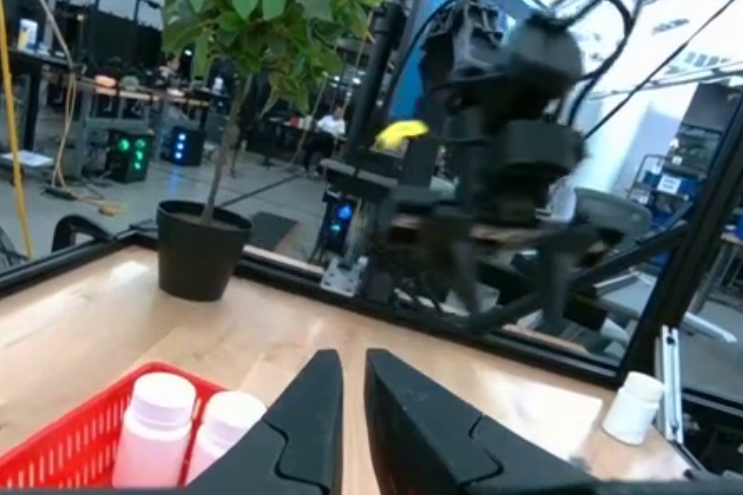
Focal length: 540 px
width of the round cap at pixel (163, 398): 3.5 cm
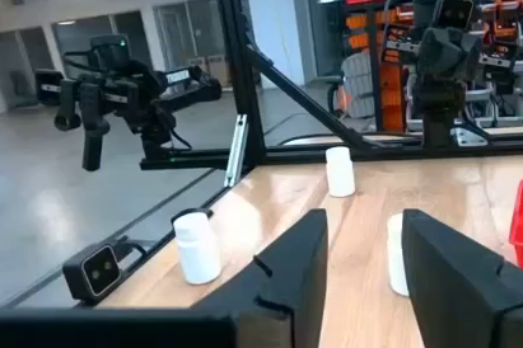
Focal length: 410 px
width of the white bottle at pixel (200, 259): 4.2 cm
